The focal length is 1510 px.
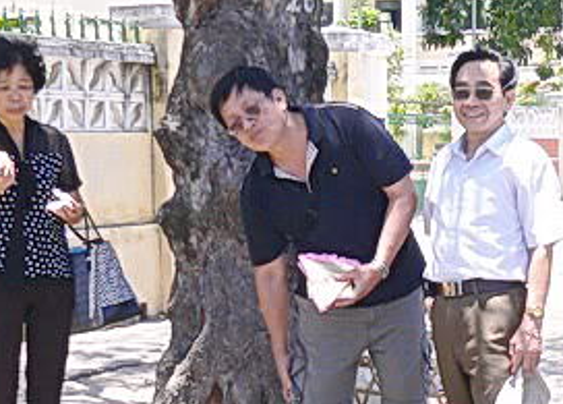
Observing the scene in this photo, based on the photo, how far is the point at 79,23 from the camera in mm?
11760

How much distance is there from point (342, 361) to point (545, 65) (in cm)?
3345

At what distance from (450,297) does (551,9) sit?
28029 millimetres

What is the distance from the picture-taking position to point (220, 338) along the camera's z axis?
622 cm

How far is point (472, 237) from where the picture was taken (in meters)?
5.05

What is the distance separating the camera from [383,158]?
506 cm

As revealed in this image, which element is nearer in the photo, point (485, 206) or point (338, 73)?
point (485, 206)

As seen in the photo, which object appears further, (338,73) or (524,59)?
(524,59)

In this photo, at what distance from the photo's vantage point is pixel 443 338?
16.8ft

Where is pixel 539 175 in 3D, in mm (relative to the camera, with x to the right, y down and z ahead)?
(856, -89, 5028)

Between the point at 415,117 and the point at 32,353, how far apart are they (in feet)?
62.5

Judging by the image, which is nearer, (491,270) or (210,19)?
(491,270)

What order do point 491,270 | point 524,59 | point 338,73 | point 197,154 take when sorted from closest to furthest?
point 491,270, point 197,154, point 338,73, point 524,59

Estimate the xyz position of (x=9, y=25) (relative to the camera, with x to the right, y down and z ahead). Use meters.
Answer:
(-1.98, -1.27, 11.13)

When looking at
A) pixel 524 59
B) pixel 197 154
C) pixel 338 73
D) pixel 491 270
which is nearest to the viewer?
pixel 491 270

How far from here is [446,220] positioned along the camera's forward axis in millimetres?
5140

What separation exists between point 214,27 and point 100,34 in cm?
583

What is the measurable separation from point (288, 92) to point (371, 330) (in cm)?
150

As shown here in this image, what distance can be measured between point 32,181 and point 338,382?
1.38m

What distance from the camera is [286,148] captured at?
4.98 meters

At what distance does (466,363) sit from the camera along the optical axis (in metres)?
5.06

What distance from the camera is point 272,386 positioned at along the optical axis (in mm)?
6191

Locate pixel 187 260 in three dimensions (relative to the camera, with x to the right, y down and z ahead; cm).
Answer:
(-40, 25, 644)
